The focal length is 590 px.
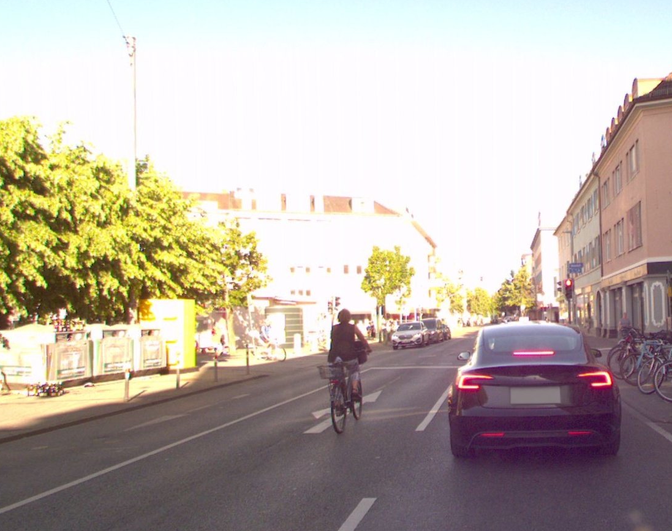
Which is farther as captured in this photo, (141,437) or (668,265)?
(668,265)

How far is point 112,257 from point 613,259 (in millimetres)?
26189

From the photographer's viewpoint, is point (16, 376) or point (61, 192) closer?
point (16, 376)

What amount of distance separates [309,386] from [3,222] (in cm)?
796

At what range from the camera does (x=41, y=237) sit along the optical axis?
17.3m

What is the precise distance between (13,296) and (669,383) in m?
16.2

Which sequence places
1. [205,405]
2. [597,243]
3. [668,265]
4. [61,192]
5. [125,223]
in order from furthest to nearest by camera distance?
1. [597,243]
2. [668,265]
3. [125,223]
4. [61,192]
5. [205,405]

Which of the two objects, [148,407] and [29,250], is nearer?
[148,407]

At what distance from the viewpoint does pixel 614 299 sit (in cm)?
3378

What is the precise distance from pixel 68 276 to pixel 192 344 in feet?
16.2

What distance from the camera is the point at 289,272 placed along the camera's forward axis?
278ft

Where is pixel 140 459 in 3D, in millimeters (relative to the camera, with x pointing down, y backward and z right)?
(2259, -7702, -2130)

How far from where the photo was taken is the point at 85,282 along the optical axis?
63.2 feet

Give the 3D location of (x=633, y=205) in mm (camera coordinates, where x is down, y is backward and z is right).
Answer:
(-3089, -27215, 14814)

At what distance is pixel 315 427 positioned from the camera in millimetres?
8861

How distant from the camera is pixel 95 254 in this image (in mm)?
18925

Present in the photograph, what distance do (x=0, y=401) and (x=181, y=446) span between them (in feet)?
29.1

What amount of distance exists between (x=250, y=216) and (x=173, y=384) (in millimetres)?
67420

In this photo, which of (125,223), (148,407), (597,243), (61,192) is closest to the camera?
(148,407)

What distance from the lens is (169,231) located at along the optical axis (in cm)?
2358

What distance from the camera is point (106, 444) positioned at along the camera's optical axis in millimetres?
9410

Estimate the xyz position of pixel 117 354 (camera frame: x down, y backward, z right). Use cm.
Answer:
(252, -1875, -566)

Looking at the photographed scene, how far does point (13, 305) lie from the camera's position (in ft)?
57.7
